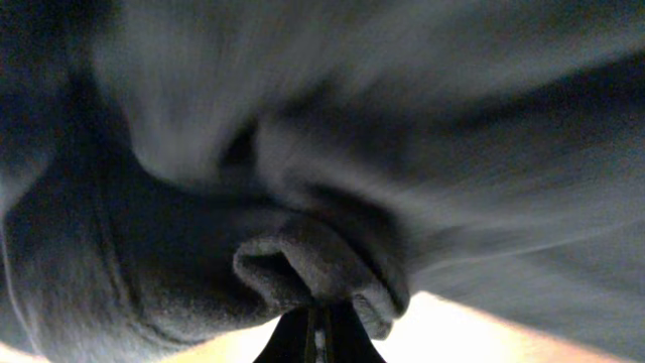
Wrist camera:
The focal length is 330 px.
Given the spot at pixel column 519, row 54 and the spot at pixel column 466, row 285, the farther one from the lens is the spot at pixel column 466, row 285.
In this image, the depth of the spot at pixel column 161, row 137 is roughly 11.1 centimetres.
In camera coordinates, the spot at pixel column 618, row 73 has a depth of 8.8 centimetres.
